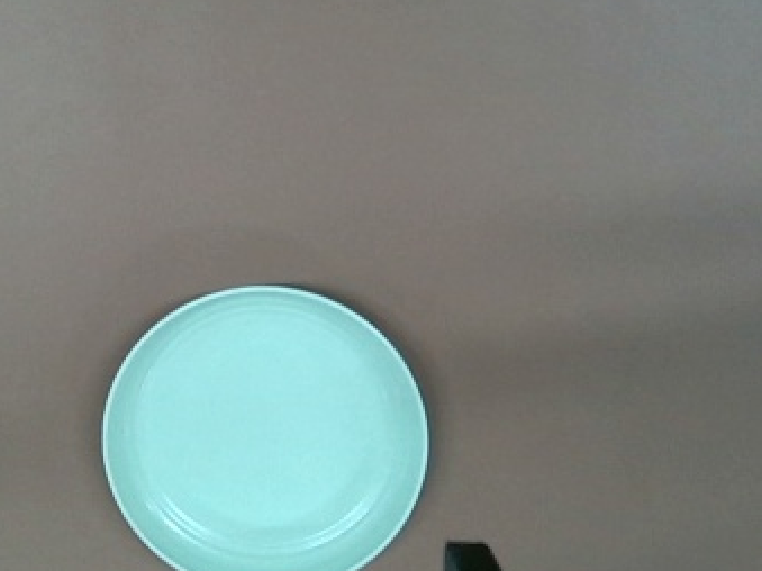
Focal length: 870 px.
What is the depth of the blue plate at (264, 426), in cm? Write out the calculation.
True span ~ 19.6 cm
Edges: (104, 440), (425, 440)
Span in pixels = 425 - 104 = 321 px
Distance from the camera = focal length * true span / span in pixels = 870 * 19.6 / 321 = 53.1 cm
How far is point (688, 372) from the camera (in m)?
0.53
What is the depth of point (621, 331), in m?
0.53
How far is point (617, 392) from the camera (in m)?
0.53
